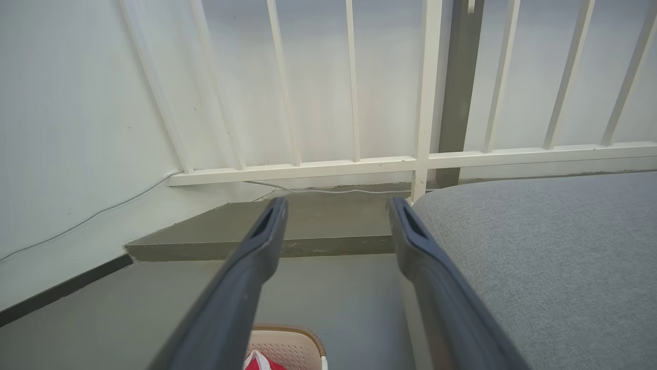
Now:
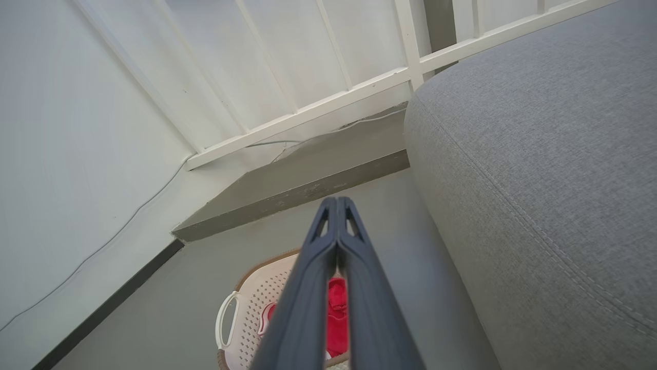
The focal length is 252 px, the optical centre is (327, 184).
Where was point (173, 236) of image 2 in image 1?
[124, 250]
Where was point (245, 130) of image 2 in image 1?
[242, 165]
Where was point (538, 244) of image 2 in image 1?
out of view
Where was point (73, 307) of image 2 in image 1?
out of view
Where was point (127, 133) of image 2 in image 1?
[119, 132]
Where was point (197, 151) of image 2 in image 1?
[184, 170]
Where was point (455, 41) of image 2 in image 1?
[462, 147]
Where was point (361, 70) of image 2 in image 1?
[371, 143]
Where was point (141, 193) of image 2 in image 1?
[109, 196]
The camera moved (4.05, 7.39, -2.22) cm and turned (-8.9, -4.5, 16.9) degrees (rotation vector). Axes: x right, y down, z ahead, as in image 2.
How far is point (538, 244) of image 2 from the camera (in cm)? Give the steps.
Same point in image 1: out of view, so can't triangulate
Depth ≈ 20.1 cm
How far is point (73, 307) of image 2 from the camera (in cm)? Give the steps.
Same point in image 1: out of view, so can't triangulate
Depth ≈ 79.3 cm
